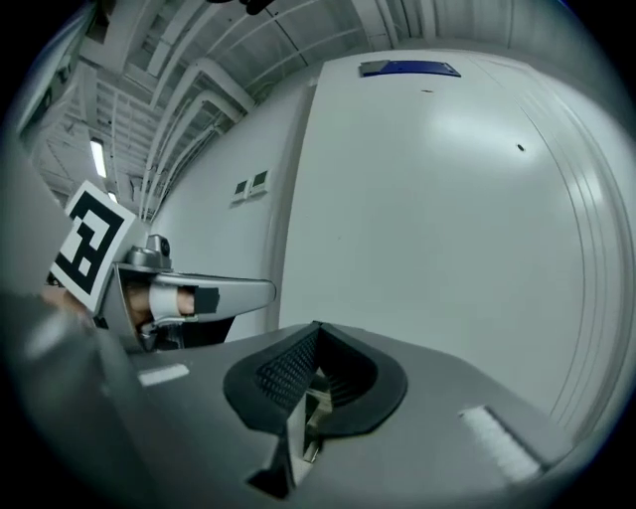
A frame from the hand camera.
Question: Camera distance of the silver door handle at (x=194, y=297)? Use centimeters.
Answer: The camera is 8.4 cm from the silver door handle at (x=194, y=297).

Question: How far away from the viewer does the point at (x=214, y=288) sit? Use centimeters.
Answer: Depth: 9.7 cm.

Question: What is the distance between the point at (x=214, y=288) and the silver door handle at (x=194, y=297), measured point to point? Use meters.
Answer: About 0.016 m, straight-line.

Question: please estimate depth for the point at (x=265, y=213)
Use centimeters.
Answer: Looks like 40.5 cm.

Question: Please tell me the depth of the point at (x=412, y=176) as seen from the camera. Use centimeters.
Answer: Approximately 18.2 cm.

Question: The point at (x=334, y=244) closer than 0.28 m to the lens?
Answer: Yep

